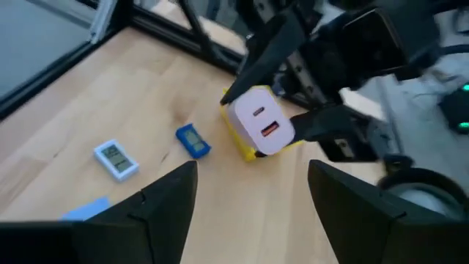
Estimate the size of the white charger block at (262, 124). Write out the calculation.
Physical size ≈ 4.5 cm
Edge pixels: (242, 95), (280, 150)
Apparent size = √((280 − 242)² + (150 − 95)²) = 67 px
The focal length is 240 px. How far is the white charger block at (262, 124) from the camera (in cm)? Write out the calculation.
Distance = focal length × physical size ÷ apparent size = 240 × 4.5 ÷ 67 = 16.1 cm
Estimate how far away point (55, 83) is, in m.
0.415
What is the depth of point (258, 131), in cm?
16.0
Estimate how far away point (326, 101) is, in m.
0.222
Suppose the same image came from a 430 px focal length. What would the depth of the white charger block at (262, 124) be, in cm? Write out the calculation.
Distance = focal length × physical size ÷ apparent size = 430 × 4.5 ÷ 67 = 28.9 cm
